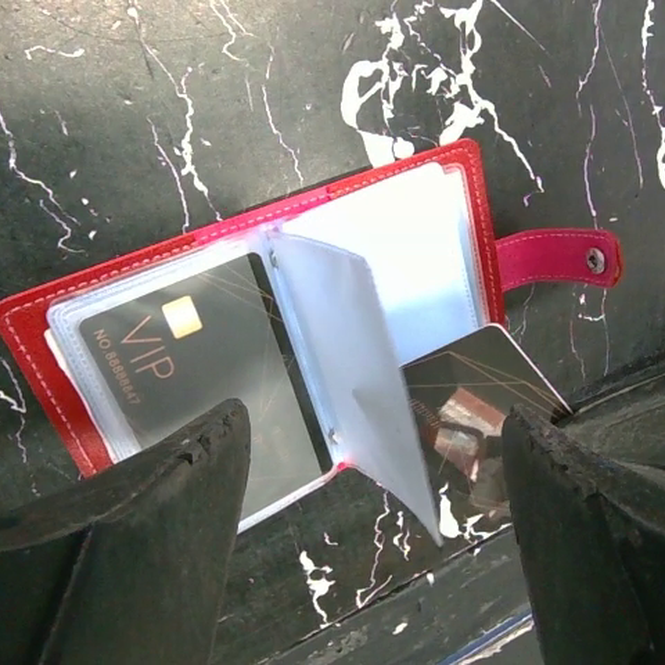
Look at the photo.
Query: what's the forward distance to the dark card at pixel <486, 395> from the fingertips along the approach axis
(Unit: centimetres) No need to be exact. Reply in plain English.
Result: The along-axis distance from the fingertips to the dark card at pixel <486, 395> works out to 2 cm.
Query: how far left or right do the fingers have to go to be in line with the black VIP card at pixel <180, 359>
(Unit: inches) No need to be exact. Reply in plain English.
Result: The left/right displacement of the black VIP card at pixel <180, 359> relative to the tool tip is 2 in to the left.
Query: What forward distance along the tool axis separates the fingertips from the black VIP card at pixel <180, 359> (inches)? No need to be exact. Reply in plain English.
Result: Moving straight along its axis, the tool tip reaches the level of the black VIP card at pixel <180, 359> after 1 in.
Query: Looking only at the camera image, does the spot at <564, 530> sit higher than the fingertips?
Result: Nope.
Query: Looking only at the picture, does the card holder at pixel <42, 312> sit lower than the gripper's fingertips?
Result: Nope.
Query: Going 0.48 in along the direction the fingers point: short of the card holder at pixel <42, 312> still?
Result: Yep
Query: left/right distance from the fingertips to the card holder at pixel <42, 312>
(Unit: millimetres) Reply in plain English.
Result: The lateral shift required before the jaws line up with the card holder at pixel <42, 312> is 91 mm to the left.
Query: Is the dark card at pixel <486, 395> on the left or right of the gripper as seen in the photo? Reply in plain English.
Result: Measured against the claw, the dark card at pixel <486, 395> lies right.
